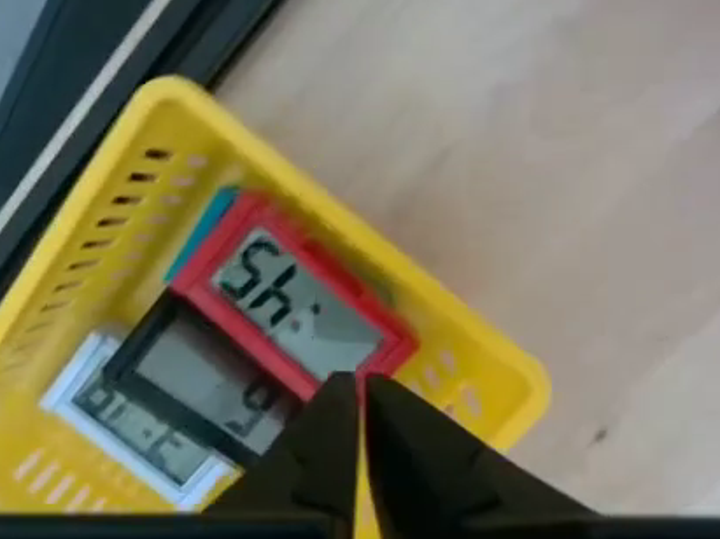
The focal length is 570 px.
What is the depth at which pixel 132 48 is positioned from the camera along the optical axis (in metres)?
0.149

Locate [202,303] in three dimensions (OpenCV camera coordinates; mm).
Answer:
(-43, 9, 149)

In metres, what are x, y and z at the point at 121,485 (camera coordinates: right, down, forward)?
(-0.084, 0.077, 0.190)

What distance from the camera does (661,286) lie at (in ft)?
0.579

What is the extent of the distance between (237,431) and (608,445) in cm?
12.0

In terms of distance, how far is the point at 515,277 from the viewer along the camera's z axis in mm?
176

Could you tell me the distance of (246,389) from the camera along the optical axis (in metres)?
0.163

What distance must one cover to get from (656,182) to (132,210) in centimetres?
14.5

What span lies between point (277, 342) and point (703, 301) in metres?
0.127

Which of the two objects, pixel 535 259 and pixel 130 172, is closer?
pixel 130 172

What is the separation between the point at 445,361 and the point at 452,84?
0.255ft

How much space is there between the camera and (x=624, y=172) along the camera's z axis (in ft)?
0.553

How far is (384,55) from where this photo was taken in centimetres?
16.1

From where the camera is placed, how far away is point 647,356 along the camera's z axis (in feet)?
0.597

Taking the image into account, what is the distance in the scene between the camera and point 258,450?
16.7 centimetres

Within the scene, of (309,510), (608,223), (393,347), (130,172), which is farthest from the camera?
(608,223)

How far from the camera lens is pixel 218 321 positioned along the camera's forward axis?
150mm

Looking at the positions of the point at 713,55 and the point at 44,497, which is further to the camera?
the point at 44,497

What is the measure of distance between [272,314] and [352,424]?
0.073m

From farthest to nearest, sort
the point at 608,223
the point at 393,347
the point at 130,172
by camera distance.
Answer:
the point at 608,223 → the point at 393,347 → the point at 130,172

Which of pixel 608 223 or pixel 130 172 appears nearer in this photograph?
pixel 130 172

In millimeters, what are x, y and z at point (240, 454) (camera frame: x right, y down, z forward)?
(-36, 56, 167)

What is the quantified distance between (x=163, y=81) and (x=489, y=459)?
0.094 meters
